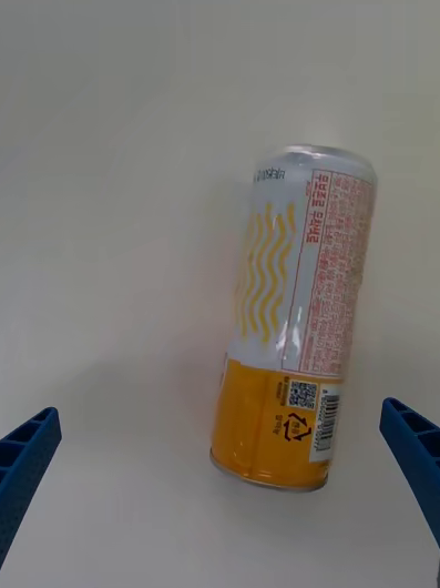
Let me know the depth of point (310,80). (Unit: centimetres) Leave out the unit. 21.2
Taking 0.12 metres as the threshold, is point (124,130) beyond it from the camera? yes
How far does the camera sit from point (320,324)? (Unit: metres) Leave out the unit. 0.165
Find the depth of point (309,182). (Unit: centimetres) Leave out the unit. 16.3
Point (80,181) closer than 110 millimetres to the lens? no
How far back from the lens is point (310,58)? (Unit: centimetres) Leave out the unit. 21.1
